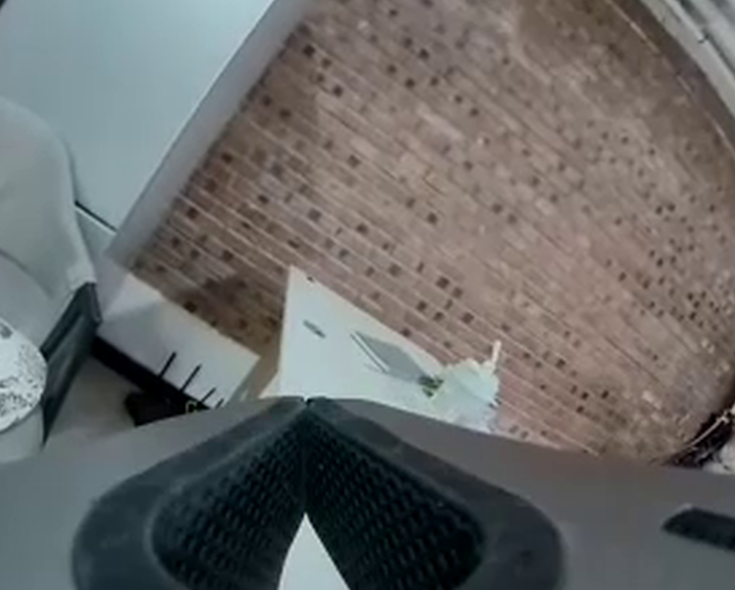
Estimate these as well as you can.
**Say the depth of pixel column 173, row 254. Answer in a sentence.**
I'd say 1.37 m.

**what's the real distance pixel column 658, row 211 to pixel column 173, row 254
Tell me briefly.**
2.15 m

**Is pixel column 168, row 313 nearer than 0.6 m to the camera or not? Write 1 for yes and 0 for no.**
0

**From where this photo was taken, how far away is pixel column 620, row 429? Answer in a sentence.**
It's about 2.13 m away.

